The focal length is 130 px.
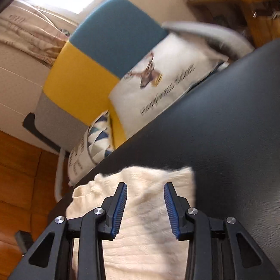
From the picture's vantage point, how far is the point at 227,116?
0.515ft

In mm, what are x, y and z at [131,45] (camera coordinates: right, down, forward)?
(-46, -486, 553)

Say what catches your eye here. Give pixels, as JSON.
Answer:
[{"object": "sweater", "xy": [144, 237]}]

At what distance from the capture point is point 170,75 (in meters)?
0.447

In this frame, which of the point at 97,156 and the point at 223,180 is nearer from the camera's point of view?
the point at 223,180

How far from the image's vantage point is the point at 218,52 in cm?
35.7

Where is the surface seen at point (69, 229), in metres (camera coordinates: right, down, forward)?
(-0.044, 0.054, 0.059)

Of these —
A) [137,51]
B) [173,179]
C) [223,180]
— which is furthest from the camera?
[137,51]

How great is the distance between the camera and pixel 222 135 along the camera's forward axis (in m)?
0.154

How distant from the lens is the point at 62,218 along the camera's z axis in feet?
0.204

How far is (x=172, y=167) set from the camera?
0.193m

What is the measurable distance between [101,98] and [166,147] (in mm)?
643

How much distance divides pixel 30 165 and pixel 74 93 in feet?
3.273

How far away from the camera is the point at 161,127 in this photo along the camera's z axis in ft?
0.802

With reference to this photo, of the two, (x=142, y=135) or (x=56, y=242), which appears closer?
(x=56, y=242)

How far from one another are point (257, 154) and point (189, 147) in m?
0.100

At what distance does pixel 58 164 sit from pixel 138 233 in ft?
3.198

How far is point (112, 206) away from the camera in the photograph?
0.266 feet
